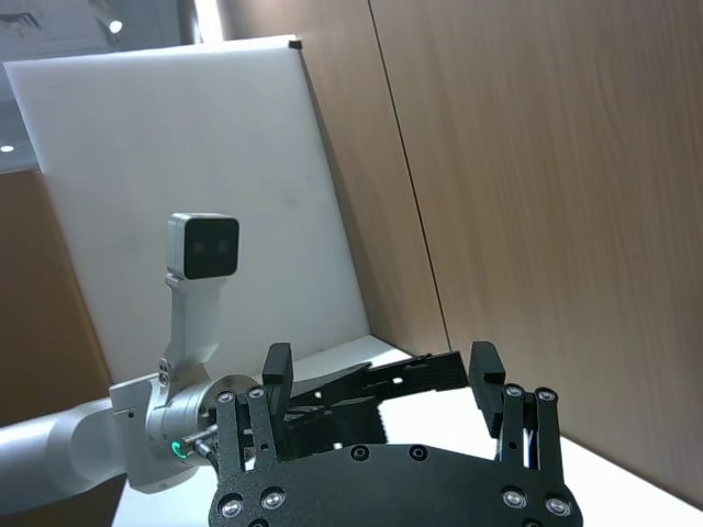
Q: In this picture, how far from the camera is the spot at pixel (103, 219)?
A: 32.1 in
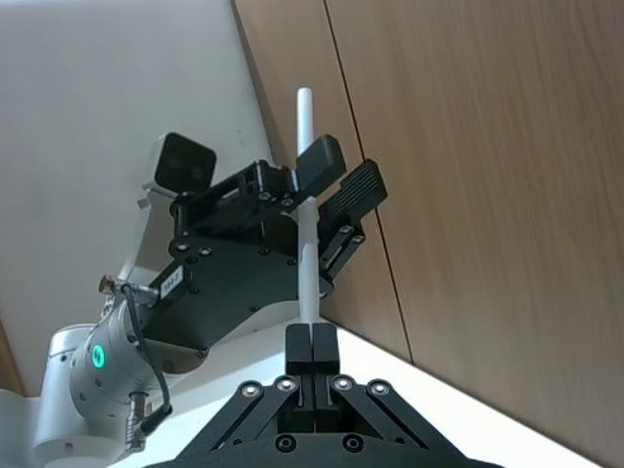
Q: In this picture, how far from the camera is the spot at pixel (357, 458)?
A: 4.3 in
